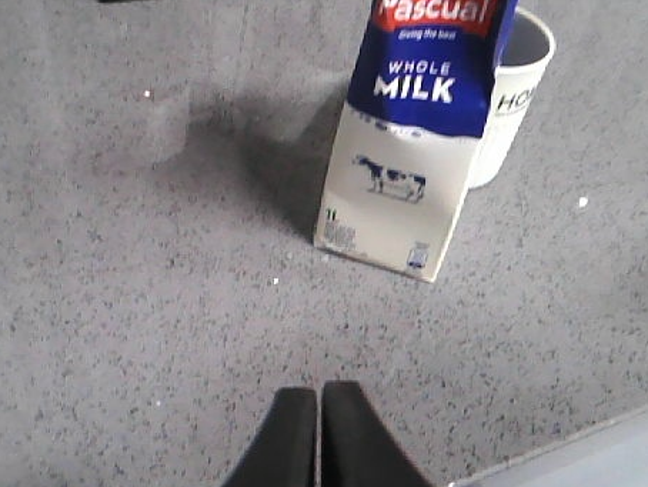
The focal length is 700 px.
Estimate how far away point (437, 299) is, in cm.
40.4
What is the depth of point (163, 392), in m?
0.339
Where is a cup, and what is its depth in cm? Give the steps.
Pixel: (528, 52)
Opposite edges: (487, 181), (538, 19)
Apparent size = √((538 - 487)² + (181 - 19)²) = 170 px
True size ≈ 10.4 cm
Distance from the camera = focal length × true size / apparent size = 700 × 10.4 / 170 = 42.8 cm
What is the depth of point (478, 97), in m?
0.316
